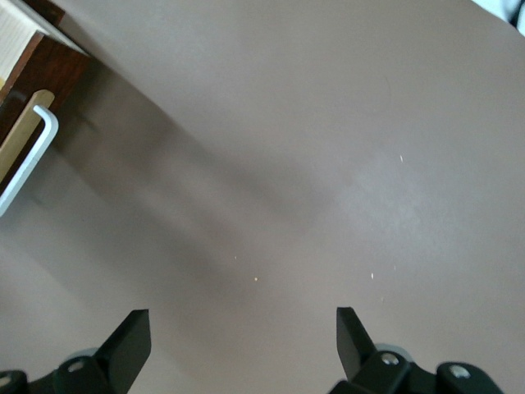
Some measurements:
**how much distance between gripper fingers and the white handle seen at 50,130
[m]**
0.361

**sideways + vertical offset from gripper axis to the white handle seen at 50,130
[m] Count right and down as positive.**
-0.247, -0.115

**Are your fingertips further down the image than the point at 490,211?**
yes

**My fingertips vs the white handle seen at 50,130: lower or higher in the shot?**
lower

